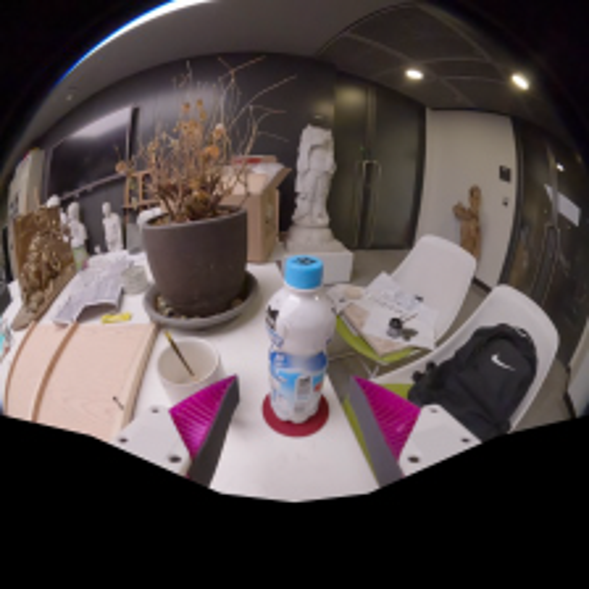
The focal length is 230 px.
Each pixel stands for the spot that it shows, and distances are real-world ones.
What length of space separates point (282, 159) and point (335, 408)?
2.601 m

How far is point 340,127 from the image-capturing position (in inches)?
91.79

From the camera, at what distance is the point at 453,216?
267.9 centimetres

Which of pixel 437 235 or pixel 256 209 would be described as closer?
pixel 256 209

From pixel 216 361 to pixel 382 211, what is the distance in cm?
346.4

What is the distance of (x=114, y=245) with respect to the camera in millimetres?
1772

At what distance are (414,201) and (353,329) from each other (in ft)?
10.852

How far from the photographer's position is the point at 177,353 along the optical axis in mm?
264

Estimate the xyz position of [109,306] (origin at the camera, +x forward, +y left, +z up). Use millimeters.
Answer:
(454, 495, -35)

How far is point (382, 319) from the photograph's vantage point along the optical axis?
0.925 m

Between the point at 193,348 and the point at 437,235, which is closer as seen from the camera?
the point at 193,348

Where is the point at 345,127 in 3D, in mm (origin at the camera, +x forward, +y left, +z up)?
(2346, -645, 2146)

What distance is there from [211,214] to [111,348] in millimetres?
336

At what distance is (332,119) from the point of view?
216.5 centimetres

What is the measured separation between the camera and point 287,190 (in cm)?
249.0

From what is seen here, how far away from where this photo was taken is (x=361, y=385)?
132 millimetres

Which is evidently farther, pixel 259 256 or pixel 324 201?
pixel 324 201
